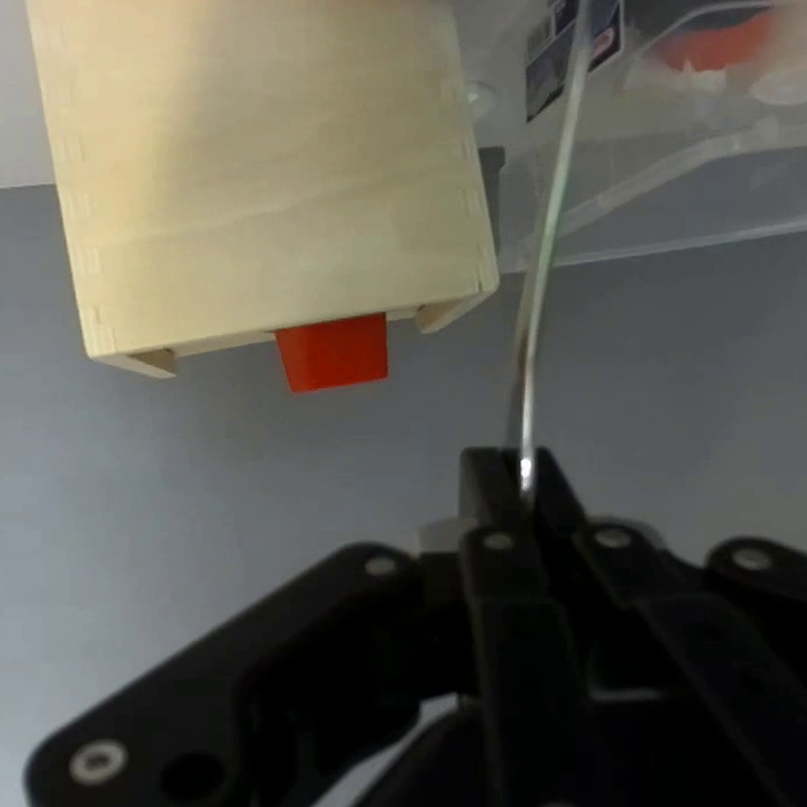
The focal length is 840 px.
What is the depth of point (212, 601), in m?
0.55
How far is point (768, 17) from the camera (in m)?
0.33
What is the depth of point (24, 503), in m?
0.53
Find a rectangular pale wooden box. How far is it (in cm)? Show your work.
Pixel: (254, 100)
Endpoints: (57, 183), (467, 115)
Size in pixels = sqrt((467 - 57)**2 + (183 - 115)**2) = 416 px
True size ~ 13.9 cm
Depth = focal length * true size / size in pixels = 840 * 13.9 / 416 = 28.1 cm
